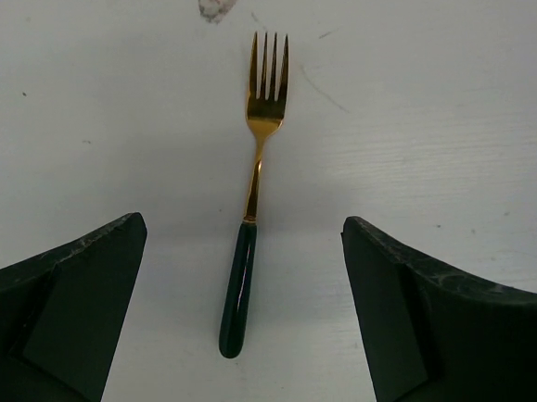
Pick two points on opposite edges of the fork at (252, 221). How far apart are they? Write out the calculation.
True size ≈ 16.1 cm
Endpoints: (237, 355), (267, 92)
Apparent size = sqrt((267 - 237)^2 + (355 - 92)^2) = 265 px
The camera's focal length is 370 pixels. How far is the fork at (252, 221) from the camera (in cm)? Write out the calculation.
Depth = focal length * true size / apparent size = 370 * 16.1 / 265 = 22.5 cm
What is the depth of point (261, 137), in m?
0.22
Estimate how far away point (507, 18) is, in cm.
19.6
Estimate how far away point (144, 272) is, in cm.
23.3
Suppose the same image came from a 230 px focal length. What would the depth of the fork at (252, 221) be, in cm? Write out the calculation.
Depth = focal length * true size / apparent size = 230 * 16.1 / 265 = 14.0 cm
